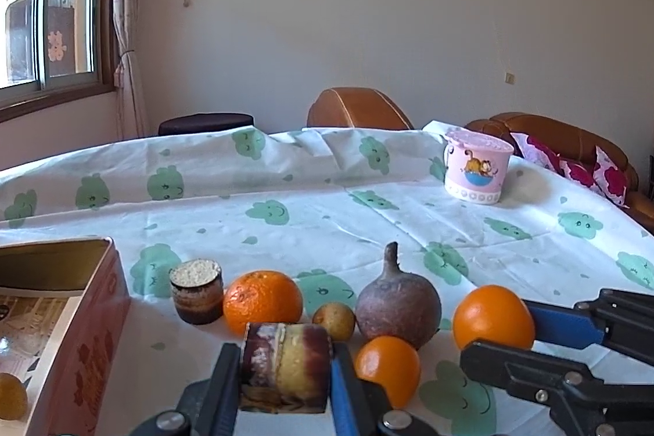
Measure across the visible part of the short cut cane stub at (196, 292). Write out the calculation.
Real size ~ 4.3 cm
Opposite edges: (196, 259), (196, 325)
Size in the image = 325 - 259 = 66 px
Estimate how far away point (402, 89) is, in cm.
228.1
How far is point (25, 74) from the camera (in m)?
1.219
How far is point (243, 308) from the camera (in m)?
0.193
